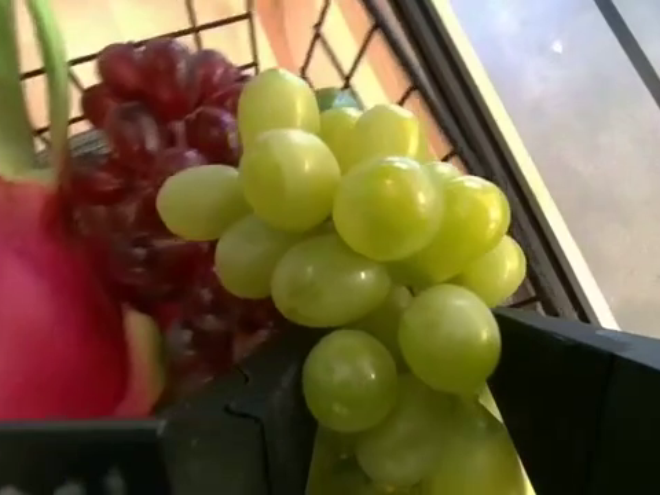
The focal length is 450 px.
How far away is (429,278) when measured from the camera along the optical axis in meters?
0.09

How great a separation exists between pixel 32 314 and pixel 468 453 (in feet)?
0.36

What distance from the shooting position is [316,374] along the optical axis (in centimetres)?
7.6

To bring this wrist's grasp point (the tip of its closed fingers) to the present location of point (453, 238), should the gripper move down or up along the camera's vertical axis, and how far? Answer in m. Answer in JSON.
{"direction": "up", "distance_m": 0.021}

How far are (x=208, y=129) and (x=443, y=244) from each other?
0.09 m

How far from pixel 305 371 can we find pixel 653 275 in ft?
5.32

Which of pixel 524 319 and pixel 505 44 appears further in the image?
pixel 505 44

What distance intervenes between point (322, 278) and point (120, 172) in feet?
0.28

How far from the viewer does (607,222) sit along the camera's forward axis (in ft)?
4.46

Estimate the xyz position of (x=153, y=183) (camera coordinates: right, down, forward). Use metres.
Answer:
(-0.052, -0.019, 0.135)

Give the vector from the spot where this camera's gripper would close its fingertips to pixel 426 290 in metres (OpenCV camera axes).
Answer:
(0.000, -0.011, -0.025)

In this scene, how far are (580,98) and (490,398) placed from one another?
1719 millimetres

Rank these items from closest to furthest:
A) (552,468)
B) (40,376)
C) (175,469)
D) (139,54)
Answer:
1. (175,469)
2. (552,468)
3. (40,376)
4. (139,54)

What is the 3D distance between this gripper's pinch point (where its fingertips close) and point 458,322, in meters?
0.03

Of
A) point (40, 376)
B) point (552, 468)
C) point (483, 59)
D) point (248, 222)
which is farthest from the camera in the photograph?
point (483, 59)

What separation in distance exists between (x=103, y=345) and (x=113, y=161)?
53 mm

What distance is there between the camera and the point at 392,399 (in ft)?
0.26

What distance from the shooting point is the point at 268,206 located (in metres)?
0.08

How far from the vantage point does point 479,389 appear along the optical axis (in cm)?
8.4

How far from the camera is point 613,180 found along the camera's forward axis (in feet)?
4.61

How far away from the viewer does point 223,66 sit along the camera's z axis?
15.6cm

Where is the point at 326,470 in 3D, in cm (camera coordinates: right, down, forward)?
(-0.1, 4.4, 8.6)

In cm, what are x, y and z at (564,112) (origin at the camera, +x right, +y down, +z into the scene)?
(80.1, -46.3, 145.5)

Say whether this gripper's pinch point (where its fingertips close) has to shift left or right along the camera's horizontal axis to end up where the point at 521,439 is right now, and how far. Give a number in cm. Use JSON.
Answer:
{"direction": "right", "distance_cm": 1.8}

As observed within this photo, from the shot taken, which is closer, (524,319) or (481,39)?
(524,319)

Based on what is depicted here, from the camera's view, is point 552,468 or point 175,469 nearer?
point 175,469

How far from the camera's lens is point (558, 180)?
1376mm
